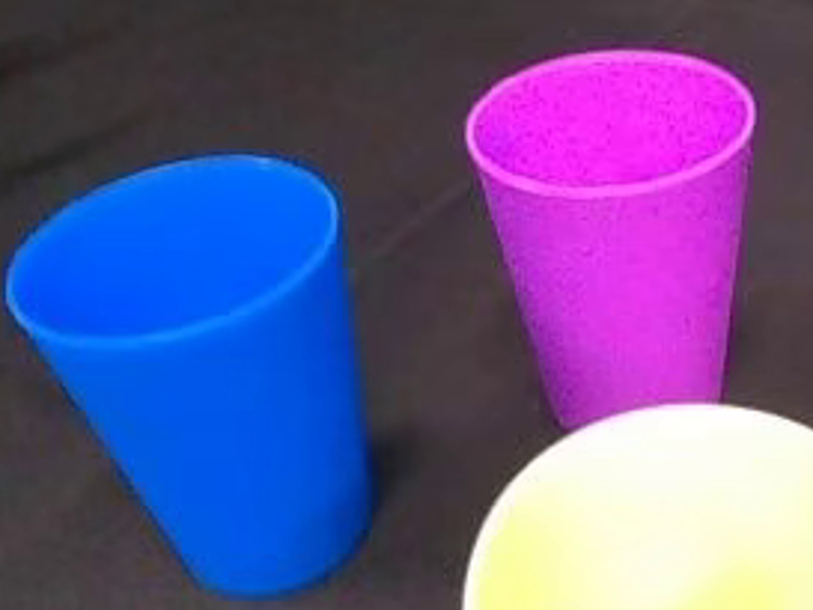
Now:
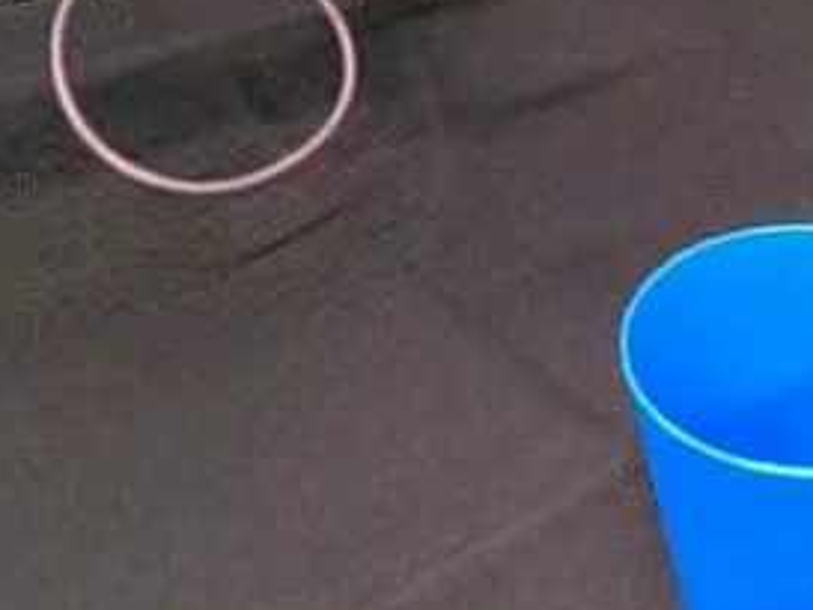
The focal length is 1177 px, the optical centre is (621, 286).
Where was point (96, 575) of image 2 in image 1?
out of view
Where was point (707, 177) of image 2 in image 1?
hidden
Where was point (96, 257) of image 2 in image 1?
out of view
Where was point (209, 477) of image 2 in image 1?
out of view
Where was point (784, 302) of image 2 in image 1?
[196, 238]
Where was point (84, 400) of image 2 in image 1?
out of view
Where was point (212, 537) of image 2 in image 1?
out of view
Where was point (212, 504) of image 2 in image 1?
out of view
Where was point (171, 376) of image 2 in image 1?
out of view
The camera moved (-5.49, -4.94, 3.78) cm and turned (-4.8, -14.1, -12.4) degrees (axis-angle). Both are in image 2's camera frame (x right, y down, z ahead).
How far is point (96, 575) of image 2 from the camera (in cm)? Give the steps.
Same point in image 1: out of view, so can't triangulate
Depth by eye ≈ 27.6 cm
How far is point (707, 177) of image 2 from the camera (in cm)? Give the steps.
Same point in image 1: hidden, so can't triangulate
Depth by eye ≈ 38.5 cm
